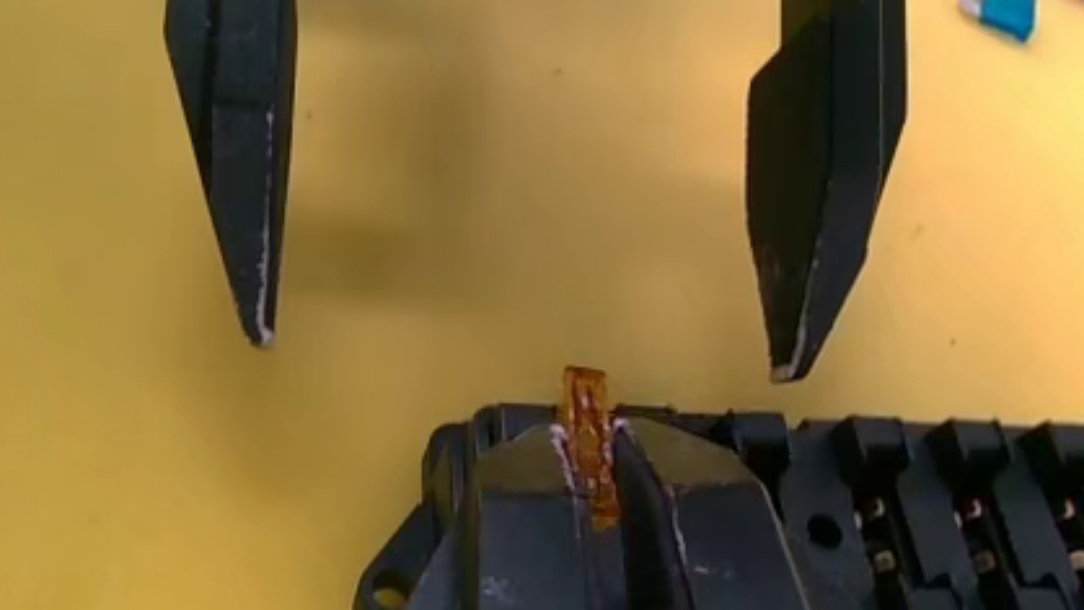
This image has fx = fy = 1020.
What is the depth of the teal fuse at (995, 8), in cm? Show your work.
Physical span ≈ 1.9 cm
Endpoints: (960, 1), (1033, 17)
Span in the image = √((1033 - 960)² + (17 - 1)²) = 75 px
Depth = focal length × physical span / span in the image = 1020 × 1.9 / 75 = 25.8 cm
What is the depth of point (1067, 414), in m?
0.184
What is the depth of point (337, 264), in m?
0.172
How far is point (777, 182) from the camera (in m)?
0.157
